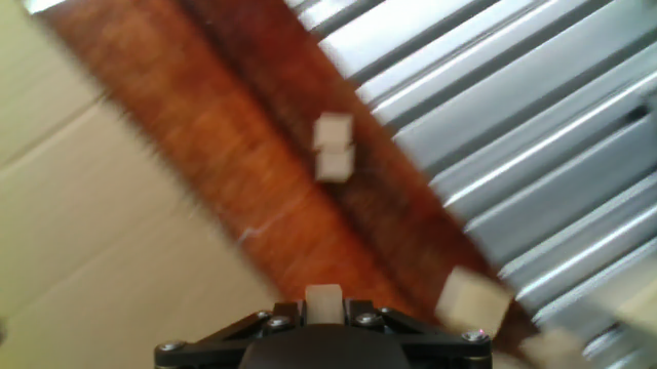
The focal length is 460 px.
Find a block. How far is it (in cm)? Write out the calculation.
Position in the image: (333, 149)
Edge pixels: (313, 148), (353, 148)
Size in the image = 353 - 313 = 40 px
Real size ~ 2.6 cm
Distance = focal length * real size / size in the image = 460 * 2.6 / 40 = 29.9 cm
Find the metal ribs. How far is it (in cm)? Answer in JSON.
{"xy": [534, 133], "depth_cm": 31.7}
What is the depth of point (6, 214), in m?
0.294
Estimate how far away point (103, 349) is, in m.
0.297
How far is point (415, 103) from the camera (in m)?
0.313
